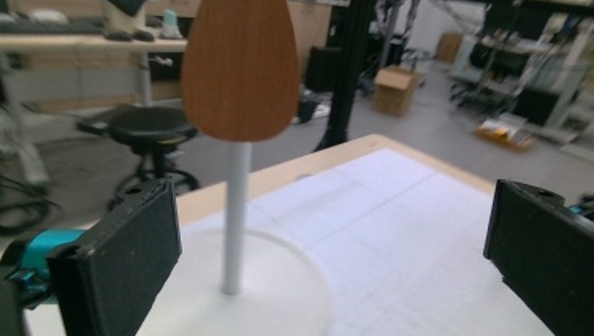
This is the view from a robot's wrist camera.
Prompt: Depth estimate for point (x=387, y=78), please. (in centimetres) Say it as you would aloud.
Response: Three hundred seven centimetres.

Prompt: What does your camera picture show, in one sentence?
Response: It shows a brown wood-look panel on a white pole with a round base, standing on a table between my dark gripper jaws in a busy workshop or lab-like room.

Prompt: Which is the more distant of point (x=257, y=294) and point (x=526, y=124)?
Response: Point (x=526, y=124).

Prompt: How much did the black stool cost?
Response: I can't tell from the image.

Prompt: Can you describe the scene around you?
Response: A light-coloured table covered with white sheets is in front of me, with a round white base holding a white pole topped by a brown wood-look panel. My dark gripper jaws show at the left and right edges. Behind the table is a cluttered workspace with a black stool, desks, a cardboard box and other equipment on a grey floor.

Prompt: Camera-to-white pole @ (x=235, y=216) range? (in centimetres) Say it as you would aloud.
Response: Thirty-one centimetres.

